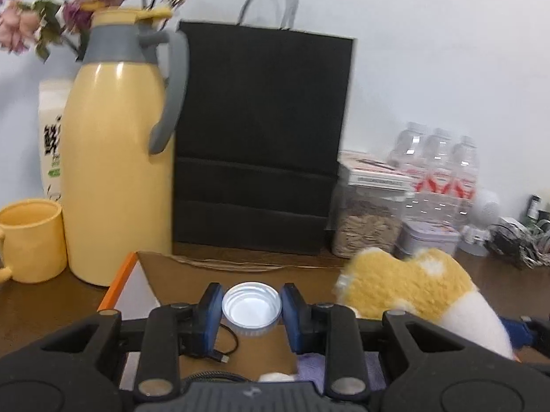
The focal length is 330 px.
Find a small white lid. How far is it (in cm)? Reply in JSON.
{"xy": [252, 307], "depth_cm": 14.0}
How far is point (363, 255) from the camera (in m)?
0.189
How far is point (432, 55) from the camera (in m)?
0.502
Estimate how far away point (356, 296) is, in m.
0.173
